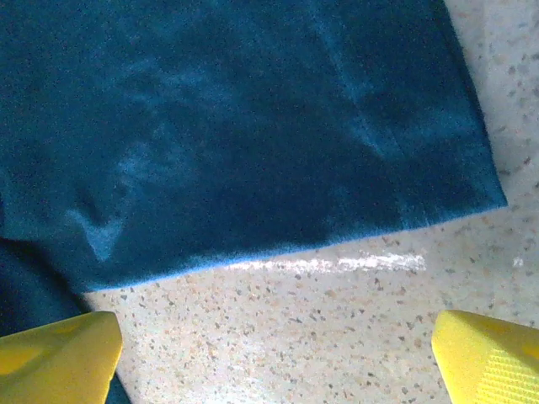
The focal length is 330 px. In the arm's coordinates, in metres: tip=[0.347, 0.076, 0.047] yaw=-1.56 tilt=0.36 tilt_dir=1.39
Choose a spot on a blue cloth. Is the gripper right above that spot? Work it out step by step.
Blue cloth: at (182, 136)
Spot straight below the gripper: (307, 263)
Error right in the picture ≈ -0.047 m
Error up in the picture ≈ 0.047 m
Picture right, in the arm's axes = (cos(yaw), sin(yaw)) = (cos(-1.56), sin(-1.56)) = (0.011, -1.000)
Picture up, in the arm's axes = (-sin(yaw), cos(yaw)) = (1.000, 0.011)
Move = error right × picture right + error up × picture up = -0.047 × (0.011, -1.000) + 0.047 × (1.000, 0.011) = (0.046, 0.048) m
New position = tip + move = (0.347, 0.076) + (0.046, 0.048) = (0.393, 0.124) m
Distance to move = √(0.046² + 0.048²) = 0.066 m
Lined up (within 0.02 m)? 0.066 ≥ 0.02, so no
